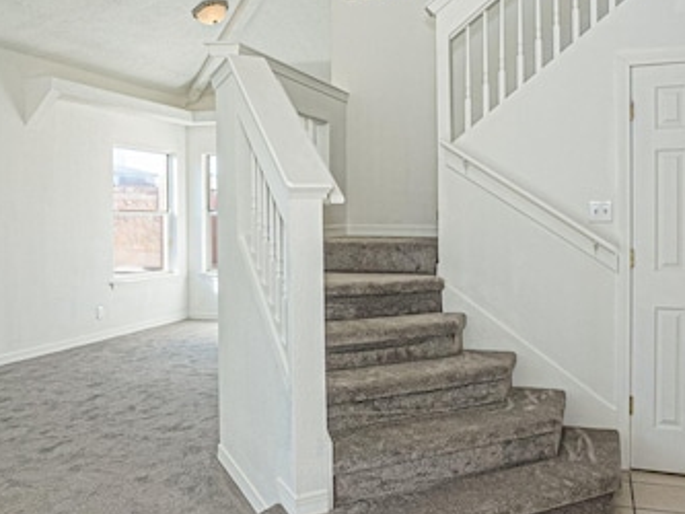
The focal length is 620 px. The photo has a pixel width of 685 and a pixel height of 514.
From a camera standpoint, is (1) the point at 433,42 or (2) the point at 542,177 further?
(1) the point at 433,42

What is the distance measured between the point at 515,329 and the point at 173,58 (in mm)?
4910

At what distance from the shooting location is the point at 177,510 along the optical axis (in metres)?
2.82

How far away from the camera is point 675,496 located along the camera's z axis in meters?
2.82

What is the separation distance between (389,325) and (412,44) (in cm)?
249

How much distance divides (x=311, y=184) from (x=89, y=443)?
2371mm

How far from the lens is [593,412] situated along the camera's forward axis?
10.3ft

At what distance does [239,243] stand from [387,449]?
3.58 feet

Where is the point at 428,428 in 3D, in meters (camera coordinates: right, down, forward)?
(0.37, 0.70, 2.59)

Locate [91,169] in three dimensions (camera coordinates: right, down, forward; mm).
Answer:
(-2517, -904, 6520)

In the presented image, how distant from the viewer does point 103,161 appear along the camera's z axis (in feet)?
21.9

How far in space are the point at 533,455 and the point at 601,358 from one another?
727mm

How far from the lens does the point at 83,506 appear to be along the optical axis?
2.90 meters

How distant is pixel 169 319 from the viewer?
7.76m

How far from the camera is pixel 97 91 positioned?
5969mm

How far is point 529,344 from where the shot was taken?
322cm

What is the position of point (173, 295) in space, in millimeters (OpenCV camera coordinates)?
(-2015, 442, 7817)

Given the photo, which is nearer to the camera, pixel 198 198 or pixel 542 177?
pixel 542 177

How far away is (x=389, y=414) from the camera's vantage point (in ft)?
8.86

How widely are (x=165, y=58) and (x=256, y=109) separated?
452 cm

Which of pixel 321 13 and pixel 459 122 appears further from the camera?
pixel 321 13

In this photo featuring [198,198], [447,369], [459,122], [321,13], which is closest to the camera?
[447,369]

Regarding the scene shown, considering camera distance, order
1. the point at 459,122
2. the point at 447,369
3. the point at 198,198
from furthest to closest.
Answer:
the point at 198,198
the point at 459,122
the point at 447,369
